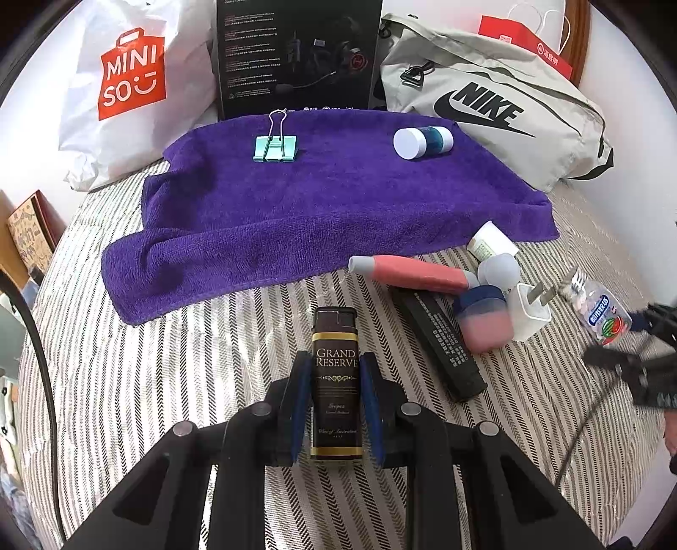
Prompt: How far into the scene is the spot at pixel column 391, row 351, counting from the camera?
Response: 13.4 centimeters

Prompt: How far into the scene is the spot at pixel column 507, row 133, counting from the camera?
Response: 24.1 centimeters

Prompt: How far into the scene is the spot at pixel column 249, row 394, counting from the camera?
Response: 11.7 centimeters

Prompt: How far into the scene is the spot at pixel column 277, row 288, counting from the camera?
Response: 15.2 centimeters

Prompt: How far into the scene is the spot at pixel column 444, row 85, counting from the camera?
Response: 24.8 centimeters

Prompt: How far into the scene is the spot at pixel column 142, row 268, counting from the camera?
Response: 11.1 centimeters

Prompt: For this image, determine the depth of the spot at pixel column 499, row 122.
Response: 23.7 centimeters

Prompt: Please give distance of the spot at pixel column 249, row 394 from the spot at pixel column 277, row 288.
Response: 6.4 centimeters

